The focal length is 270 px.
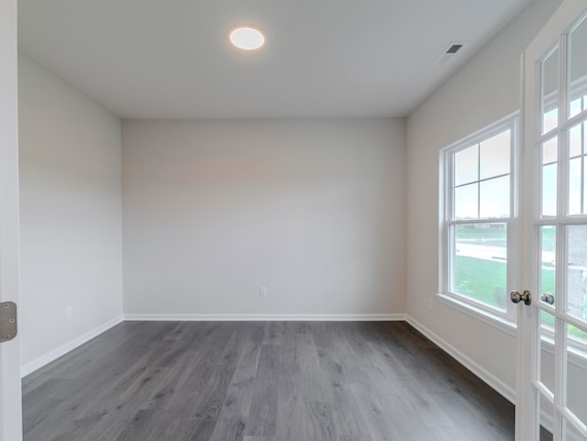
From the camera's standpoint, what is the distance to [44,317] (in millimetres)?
2351

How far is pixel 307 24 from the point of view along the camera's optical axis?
1885mm

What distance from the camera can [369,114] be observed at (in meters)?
3.42

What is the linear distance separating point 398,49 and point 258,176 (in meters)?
2.05

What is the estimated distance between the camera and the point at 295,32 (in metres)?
1.96

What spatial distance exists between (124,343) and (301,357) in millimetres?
1924

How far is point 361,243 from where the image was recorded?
140 inches

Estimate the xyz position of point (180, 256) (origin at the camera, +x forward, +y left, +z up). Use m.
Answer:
(3.52, 1.52, -0.48)

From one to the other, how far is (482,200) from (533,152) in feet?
4.40

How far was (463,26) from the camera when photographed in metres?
1.93

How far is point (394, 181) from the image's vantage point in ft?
11.7

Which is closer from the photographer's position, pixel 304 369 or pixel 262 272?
pixel 304 369

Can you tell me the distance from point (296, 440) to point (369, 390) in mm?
740

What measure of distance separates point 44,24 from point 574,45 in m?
3.05

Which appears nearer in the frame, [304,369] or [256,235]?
[304,369]

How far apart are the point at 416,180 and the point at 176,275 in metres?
3.31

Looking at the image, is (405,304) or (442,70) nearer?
(442,70)

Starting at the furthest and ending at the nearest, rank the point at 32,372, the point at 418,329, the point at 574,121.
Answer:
the point at 418,329, the point at 32,372, the point at 574,121

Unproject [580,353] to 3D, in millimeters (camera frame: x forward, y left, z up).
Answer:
(956, -1006, -467)

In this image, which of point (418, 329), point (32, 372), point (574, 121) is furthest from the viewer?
point (418, 329)

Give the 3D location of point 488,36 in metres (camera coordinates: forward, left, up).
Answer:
(2.03, -1.46, 1.38)

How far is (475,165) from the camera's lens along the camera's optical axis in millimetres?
2477

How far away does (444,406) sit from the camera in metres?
1.87
